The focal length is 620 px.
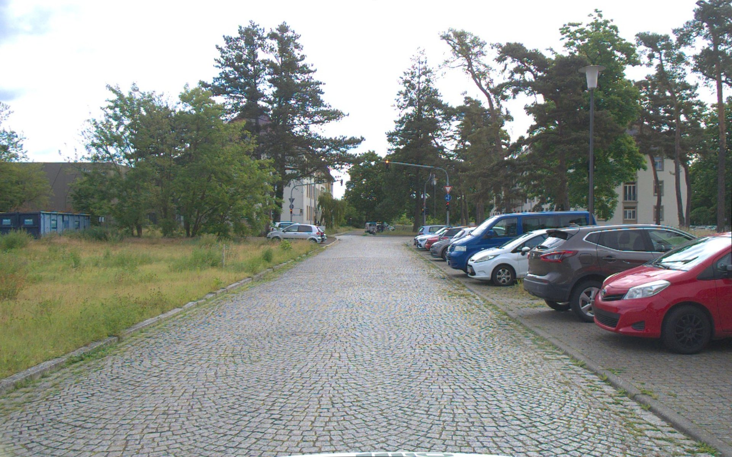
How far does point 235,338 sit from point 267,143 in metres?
51.5

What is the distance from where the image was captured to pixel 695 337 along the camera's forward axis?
25.7ft

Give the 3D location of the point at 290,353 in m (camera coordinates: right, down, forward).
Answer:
(-1.00, 1.52, 7.58)

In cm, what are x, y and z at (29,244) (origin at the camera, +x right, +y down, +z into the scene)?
(-1625, 90, 2917)

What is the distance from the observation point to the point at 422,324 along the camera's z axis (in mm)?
9545

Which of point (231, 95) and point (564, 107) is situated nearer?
point (564, 107)

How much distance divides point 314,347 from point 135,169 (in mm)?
33951

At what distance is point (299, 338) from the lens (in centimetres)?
842

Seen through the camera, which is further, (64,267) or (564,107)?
(564,107)

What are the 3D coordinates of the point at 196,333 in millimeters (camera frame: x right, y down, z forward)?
(-2536, 1496, 8894)

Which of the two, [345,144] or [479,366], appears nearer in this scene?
[479,366]

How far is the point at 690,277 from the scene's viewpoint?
25.6ft

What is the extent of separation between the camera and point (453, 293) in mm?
14504

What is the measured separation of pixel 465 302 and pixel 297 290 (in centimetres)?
424

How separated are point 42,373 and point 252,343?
2.51 meters

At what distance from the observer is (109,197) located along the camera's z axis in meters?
39.4

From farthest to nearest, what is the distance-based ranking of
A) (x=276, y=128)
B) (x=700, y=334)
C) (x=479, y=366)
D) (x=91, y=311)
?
(x=276, y=128) > (x=91, y=311) > (x=700, y=334) > (x=479, y=366)

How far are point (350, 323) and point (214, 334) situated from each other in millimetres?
2097

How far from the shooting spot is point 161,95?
1632 inches

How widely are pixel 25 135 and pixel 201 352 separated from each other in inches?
2739

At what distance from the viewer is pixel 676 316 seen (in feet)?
25.3

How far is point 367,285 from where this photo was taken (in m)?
15.9

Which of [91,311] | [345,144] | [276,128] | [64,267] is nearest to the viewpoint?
[91,311]
